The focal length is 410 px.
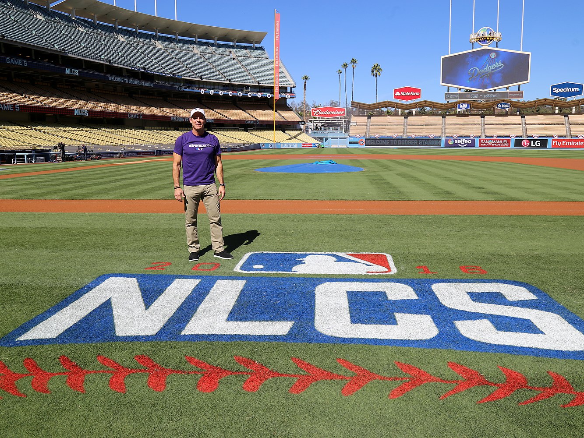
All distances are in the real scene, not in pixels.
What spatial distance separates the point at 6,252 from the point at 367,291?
17.4ft

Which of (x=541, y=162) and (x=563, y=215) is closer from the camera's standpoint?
(x=563, y=215)

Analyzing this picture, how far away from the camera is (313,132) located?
262ft

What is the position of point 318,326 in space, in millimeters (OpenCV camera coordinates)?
(231, 940, 3537)

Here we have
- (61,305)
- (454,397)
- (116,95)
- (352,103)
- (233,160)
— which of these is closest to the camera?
(454,397)

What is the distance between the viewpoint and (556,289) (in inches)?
170

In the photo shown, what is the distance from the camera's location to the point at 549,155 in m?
32.8

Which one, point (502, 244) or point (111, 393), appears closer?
point (111, 393)

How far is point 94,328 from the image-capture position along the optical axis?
3.58 m

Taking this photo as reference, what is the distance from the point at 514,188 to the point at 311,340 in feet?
40.2

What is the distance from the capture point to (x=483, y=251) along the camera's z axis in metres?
5.89

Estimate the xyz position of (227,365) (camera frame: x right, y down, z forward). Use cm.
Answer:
(-47, 107, 295)

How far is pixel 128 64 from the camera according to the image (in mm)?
54801

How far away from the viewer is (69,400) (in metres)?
2.62

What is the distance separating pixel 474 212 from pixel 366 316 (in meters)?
6.47

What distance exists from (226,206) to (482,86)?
218 feet

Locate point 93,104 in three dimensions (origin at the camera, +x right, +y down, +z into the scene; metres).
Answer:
(-23.48, -13.59, 48.58)

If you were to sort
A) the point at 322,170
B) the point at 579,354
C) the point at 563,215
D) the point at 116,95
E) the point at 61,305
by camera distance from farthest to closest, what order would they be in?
the point at 116,95, the point at 322,170, the point at 563,215, the point at 61,305, the point at 579,354

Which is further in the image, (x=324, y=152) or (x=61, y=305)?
(x=324, y=152)

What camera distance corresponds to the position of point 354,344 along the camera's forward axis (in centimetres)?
322

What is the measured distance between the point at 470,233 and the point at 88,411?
639 cm

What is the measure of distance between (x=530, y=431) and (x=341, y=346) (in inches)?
53.6

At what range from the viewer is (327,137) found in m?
70.5
